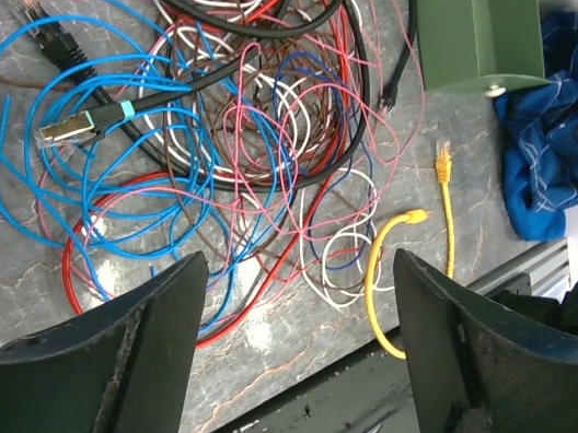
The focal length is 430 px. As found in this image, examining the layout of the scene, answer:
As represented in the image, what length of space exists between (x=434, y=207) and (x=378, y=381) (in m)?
0.181

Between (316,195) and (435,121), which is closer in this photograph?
(316,195)

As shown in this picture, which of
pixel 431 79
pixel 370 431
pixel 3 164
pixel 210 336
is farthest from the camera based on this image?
pixel 431 79

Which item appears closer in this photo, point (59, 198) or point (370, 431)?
point (59, 198)

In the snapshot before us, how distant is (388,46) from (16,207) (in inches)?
12.77

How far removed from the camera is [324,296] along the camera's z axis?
32.4 cm

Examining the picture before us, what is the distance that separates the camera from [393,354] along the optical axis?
1.196ft

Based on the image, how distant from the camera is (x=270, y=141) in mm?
285

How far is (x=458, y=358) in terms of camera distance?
3.48 inches

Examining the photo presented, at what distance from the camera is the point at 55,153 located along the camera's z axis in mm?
200

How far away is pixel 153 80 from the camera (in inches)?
8.89

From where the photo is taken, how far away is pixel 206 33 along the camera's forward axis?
0.826 ft

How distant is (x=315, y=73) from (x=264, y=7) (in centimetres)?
6.5

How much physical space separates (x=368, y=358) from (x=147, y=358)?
0.296 meters

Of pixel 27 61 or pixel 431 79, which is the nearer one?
pixel 27 61

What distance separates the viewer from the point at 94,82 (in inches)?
7.96

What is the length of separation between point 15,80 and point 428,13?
1.184ft

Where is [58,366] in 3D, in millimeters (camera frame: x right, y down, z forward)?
(-33, 22, 62)

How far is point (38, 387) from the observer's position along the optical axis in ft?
0.189

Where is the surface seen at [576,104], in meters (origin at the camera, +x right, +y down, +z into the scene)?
(0.364, -0.142, 0.523)

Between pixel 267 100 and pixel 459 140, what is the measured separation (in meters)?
0.281

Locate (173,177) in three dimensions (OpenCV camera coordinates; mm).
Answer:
(-61, -21, 228)

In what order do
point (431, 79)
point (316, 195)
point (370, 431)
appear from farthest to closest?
point (431, 79) > point (370, 431) > point (316, 195)
